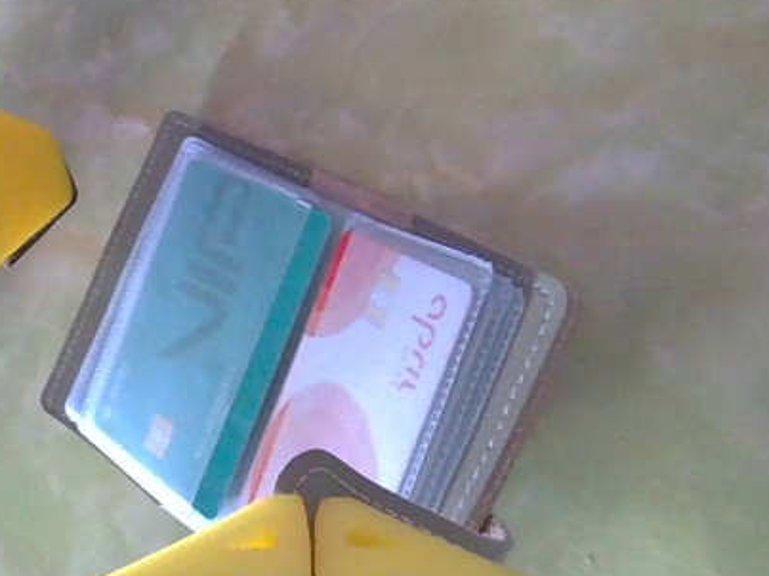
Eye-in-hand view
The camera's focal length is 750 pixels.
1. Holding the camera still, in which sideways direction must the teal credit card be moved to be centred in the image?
right
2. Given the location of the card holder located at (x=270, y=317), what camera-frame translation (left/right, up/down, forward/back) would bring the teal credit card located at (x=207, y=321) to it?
right 1.7 cm, up 0.2 cm, back 1.3 cm
